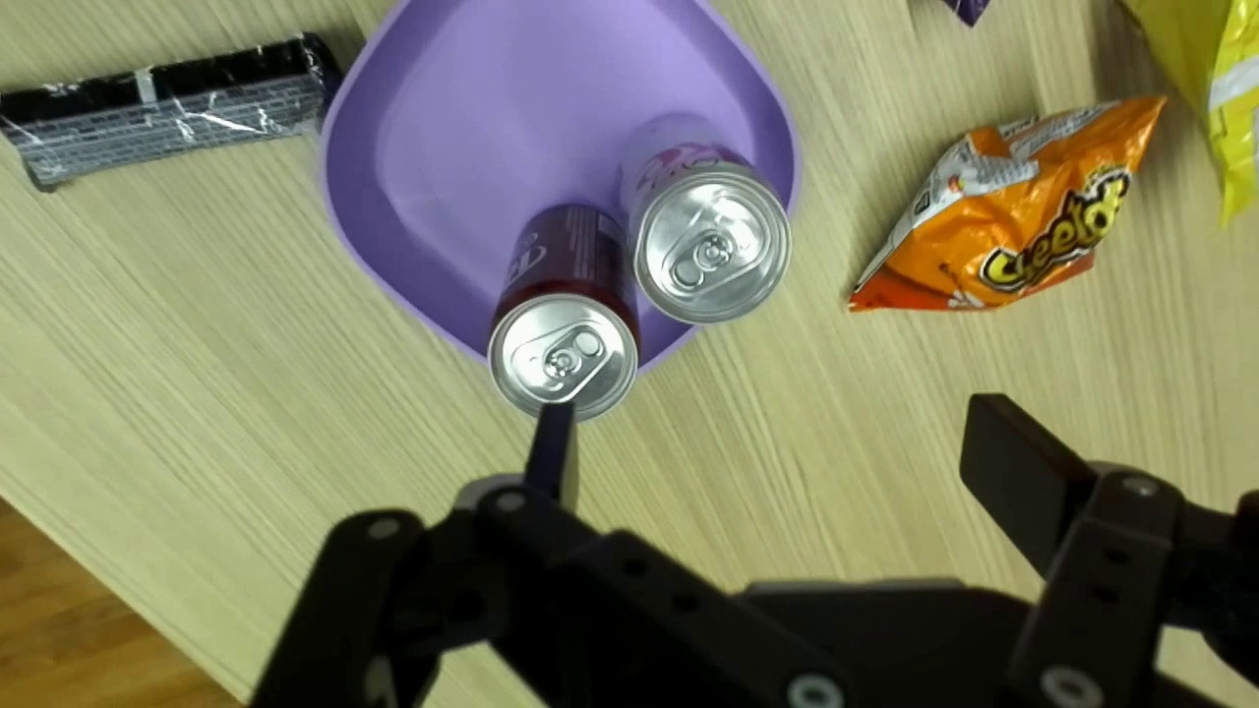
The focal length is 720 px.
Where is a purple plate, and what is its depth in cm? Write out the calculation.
Position in the image: (496, 99)
Endpoints: (340, 231), (733, 33)
Span in pixels = √((733 − 340)² + (231 − 33)²) = 440 px
True span ≈ 18.6 cm
Distance = focal length × true span ÷ span in pixels = 720 × 18.6 ÷ 440 = 30.4 cm
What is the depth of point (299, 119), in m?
0.306
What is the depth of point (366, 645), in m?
0.082
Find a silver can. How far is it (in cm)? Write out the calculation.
Position in the image: (710, 227)
Endpoints: (628, 231), (782, 202)
Span in pixels = √((782 − 628)² + (231 − 202)²) = 157 px
True span ≈ 5.2 cm
Distance = focal length × true span ÷ span in pixels = 720 × 5.2 ÷ 157 = 23.8 cm
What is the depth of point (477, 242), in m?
0.350
